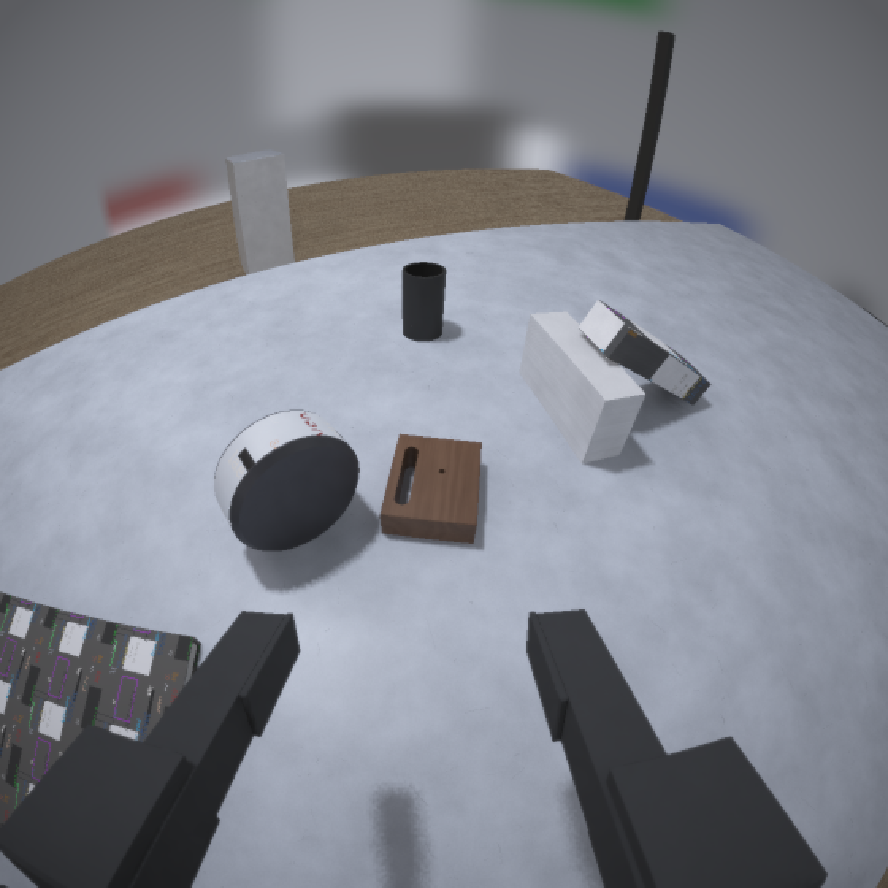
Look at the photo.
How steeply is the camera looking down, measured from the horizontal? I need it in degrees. 45
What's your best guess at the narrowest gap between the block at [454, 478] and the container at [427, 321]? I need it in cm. 15.8
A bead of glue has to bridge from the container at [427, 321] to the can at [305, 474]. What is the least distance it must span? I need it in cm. 19.4
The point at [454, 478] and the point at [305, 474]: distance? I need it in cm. 10.0
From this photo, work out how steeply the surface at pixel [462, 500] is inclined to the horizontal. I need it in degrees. 0
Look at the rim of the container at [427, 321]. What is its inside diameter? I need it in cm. 3.7
